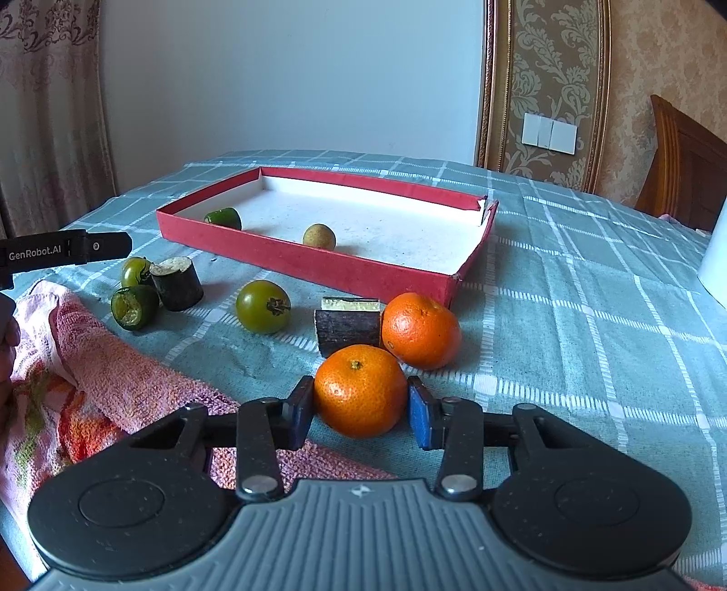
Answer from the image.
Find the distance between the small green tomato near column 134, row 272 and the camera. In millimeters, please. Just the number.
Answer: 222
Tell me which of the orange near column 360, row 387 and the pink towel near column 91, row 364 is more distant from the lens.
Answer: pink towel
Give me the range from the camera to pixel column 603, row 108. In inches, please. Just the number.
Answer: 26.4
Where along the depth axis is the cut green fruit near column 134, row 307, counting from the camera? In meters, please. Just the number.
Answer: 0.198
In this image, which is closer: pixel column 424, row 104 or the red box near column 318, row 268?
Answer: red box near column 318, row 268
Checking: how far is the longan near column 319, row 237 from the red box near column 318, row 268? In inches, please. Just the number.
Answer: 1.7
